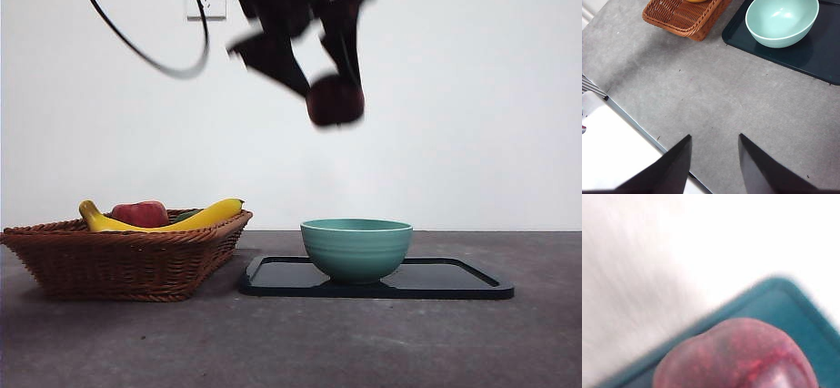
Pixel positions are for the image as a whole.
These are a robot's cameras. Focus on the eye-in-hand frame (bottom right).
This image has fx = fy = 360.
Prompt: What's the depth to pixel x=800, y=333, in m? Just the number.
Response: 0.350

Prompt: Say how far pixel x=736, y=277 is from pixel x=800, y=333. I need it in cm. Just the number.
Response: 8.8

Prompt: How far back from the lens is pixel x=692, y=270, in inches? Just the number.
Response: 14.9

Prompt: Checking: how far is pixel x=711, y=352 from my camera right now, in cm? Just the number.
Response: 10.3

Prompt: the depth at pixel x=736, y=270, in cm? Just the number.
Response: 38.1

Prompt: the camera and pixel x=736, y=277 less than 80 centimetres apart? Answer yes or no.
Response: Yes

